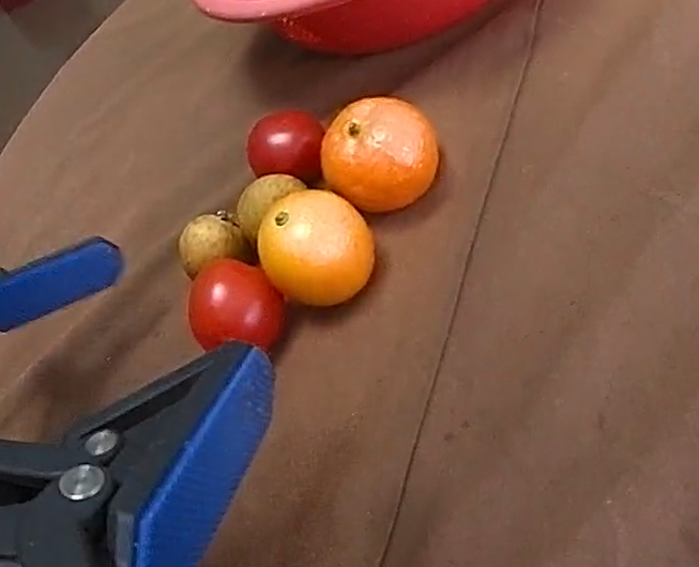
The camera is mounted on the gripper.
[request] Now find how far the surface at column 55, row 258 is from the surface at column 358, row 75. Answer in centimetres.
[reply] ~15.0 centimetres.
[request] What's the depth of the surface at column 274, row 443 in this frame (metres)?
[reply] ~0.200 metres.
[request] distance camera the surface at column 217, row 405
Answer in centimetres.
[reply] ~10.4 centimetres.
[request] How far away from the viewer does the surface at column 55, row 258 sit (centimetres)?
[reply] ~21.6 centimetres.
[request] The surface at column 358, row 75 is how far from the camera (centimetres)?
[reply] ~27.7 centimetres.
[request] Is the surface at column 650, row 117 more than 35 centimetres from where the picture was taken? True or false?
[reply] False.
